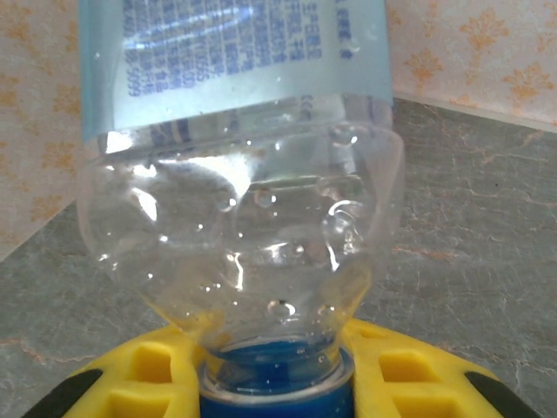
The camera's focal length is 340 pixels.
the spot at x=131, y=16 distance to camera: 7.9 cm
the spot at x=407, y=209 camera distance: 41.3 cm
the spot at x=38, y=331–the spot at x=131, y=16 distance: 45.1 cm
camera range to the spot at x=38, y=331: 39.9 cm
